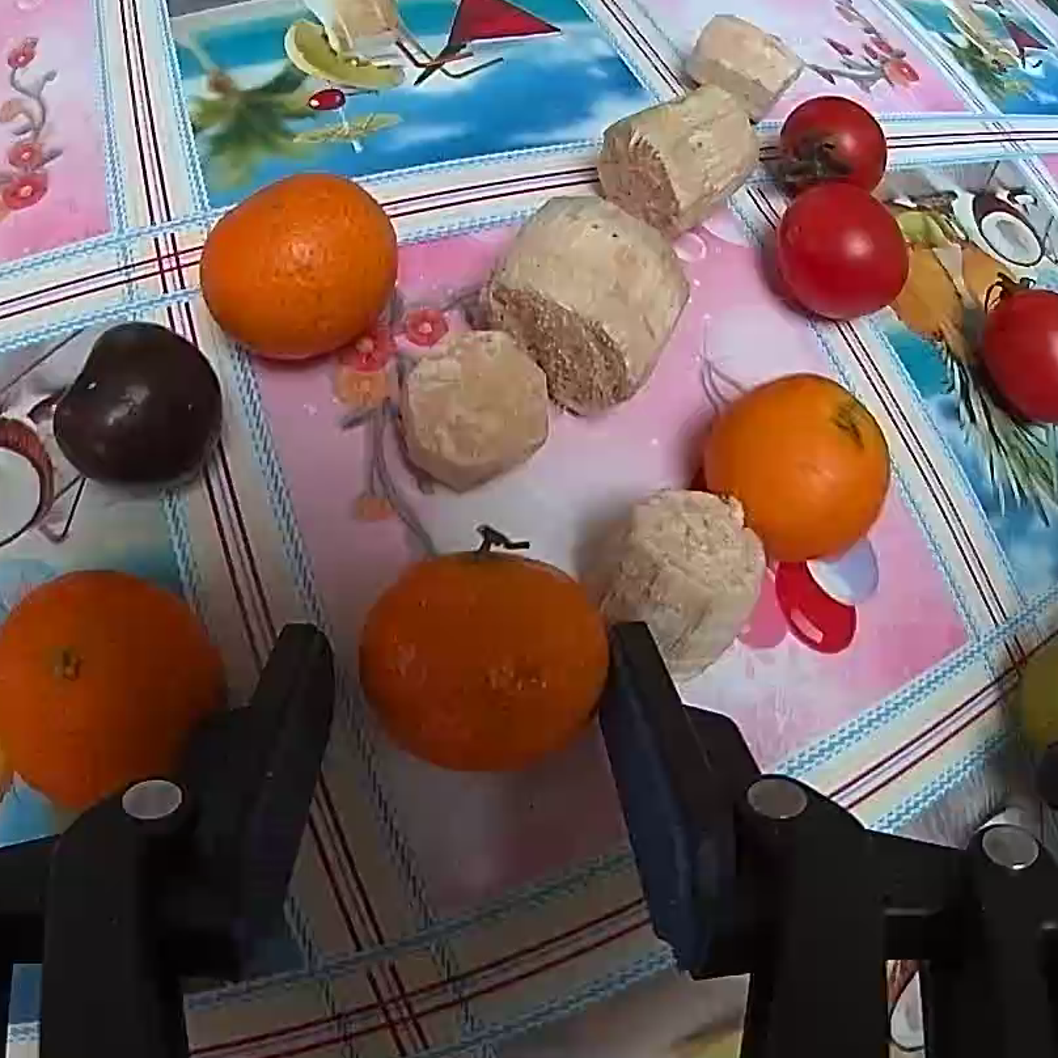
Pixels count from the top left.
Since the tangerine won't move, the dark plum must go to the right in the image to meet it.
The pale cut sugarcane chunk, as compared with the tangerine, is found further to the right in the image.
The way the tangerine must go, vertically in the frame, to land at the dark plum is up.
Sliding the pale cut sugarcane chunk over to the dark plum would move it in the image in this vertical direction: up.
